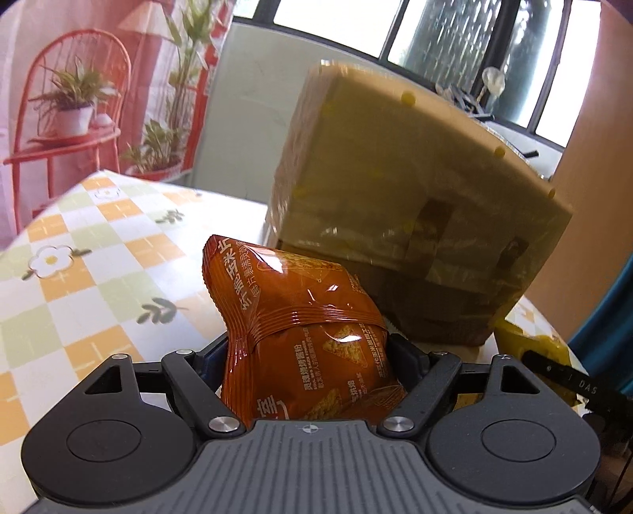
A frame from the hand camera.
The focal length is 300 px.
**Question:** Is an orange-brown snack bag in the frame? Answer yes or no.
**Answer:** Yes

**Question:** Point to a tall cardboard box.
**Answer:** (400, 221)

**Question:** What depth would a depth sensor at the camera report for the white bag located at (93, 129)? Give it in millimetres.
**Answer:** I can't see the white bag here.

